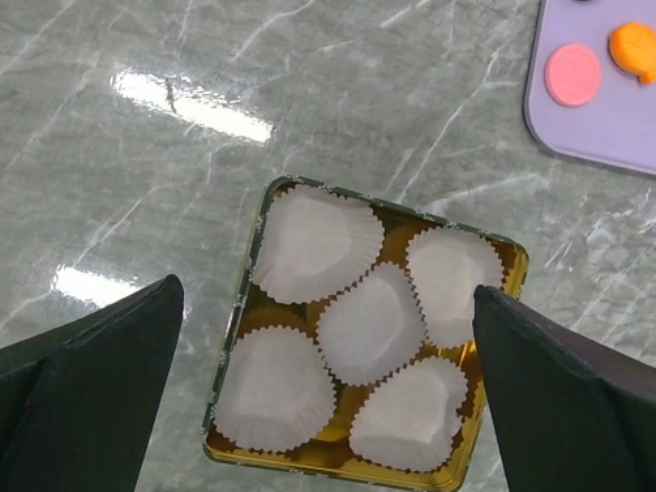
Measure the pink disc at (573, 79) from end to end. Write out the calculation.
Real size ≈ 4.5 cm
Endpoints: (573, 43), (573, 106)
Size in pixels = 106 − 43 = 63 px
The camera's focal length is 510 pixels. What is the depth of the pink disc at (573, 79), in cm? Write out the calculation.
Distance from the camera = focal length × real size / size in pixels = 510 × 4.5 / 63 = 36.4 cm
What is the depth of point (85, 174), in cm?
31.2
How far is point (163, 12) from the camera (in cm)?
31.4
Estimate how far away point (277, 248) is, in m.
0.317
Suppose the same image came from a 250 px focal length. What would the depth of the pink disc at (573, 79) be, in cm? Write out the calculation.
Distance from the camera = focal length × real size / size in pixels = 250 × 4.5 / 63 = 17.9 cm
